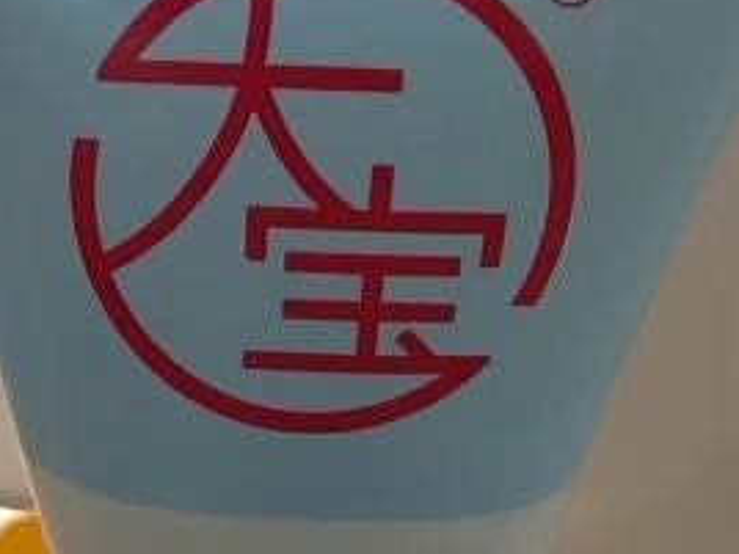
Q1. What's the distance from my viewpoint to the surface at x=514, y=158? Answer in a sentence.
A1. It's about 7.5 centimetres away.

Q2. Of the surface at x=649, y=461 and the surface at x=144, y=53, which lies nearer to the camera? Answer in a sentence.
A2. The surface at x=144, y=53 is the nearer one.

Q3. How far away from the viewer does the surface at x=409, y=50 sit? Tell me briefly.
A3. Approximately 7.1 centimetres.

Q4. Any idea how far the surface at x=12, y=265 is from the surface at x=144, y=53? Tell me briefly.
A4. Roughly 2.0 centimetres.

